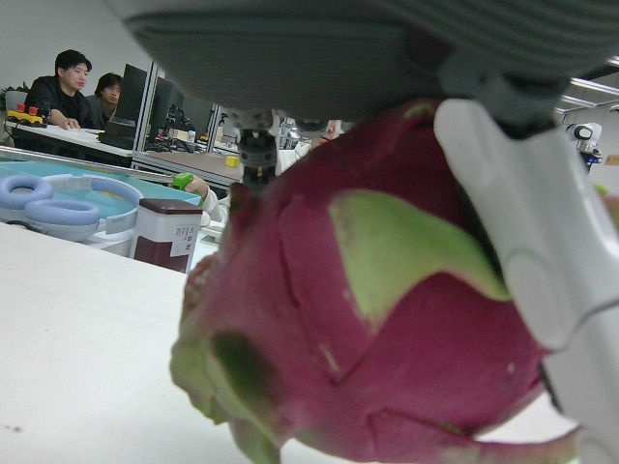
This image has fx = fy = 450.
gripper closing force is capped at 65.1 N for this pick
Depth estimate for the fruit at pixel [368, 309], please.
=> About 8.3 centimetres.
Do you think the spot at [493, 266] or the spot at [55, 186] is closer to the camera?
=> The spot at [493, 266].
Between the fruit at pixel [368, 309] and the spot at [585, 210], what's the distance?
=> About 3.9 centimetres.
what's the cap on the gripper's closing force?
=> 65.1 N
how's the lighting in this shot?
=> bright indoor light, with the gripper's underside in shadow
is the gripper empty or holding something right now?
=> it's holding a dragon fruit.
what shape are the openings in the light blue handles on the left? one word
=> oval
